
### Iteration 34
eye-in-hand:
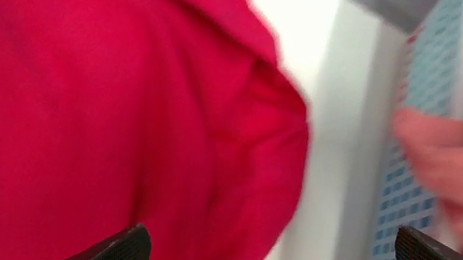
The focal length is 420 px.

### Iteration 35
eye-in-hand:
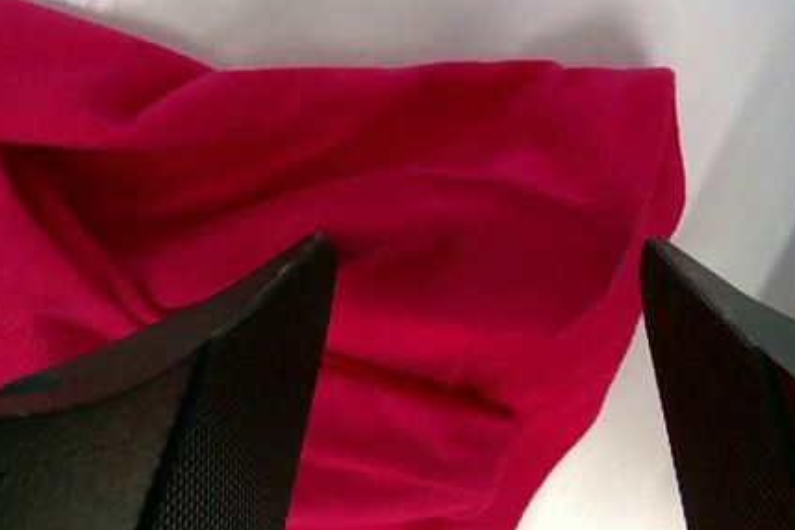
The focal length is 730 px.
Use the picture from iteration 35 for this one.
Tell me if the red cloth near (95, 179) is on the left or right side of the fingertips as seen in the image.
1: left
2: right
1
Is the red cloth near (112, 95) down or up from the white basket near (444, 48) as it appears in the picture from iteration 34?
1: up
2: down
2
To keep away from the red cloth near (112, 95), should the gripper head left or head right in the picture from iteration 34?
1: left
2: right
2
